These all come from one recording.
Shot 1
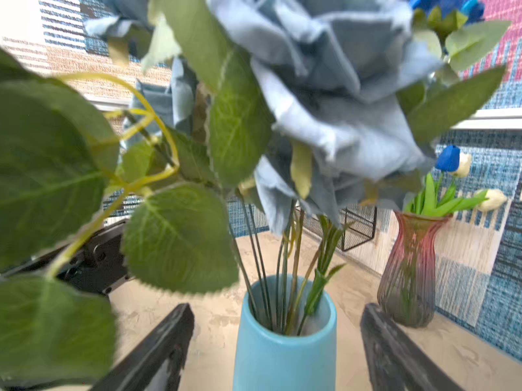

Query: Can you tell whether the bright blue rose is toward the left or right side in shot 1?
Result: right
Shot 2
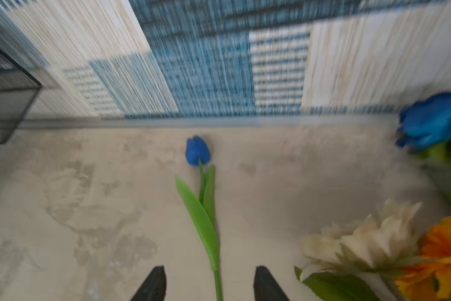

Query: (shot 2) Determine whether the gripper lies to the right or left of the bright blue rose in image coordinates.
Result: left
